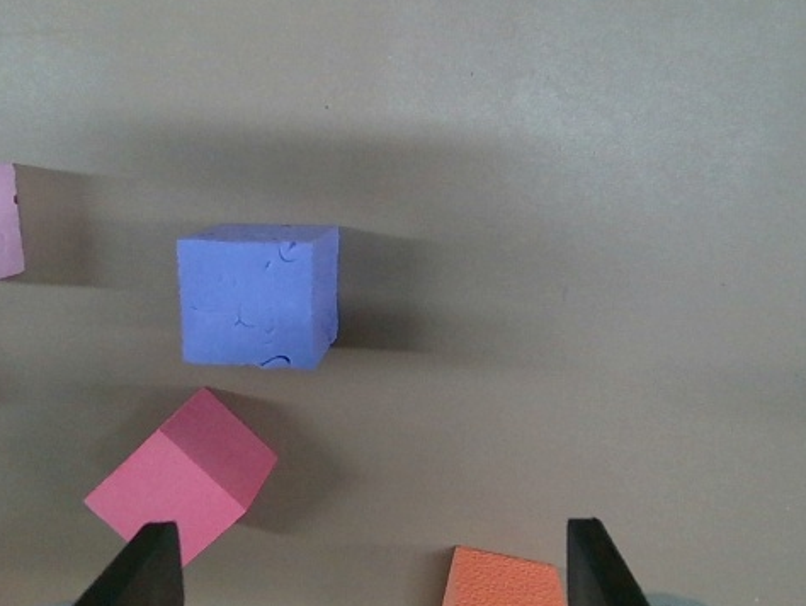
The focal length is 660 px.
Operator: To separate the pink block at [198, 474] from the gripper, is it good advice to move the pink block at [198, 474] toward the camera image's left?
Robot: Yes.
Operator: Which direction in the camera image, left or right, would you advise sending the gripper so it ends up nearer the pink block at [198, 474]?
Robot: Left.
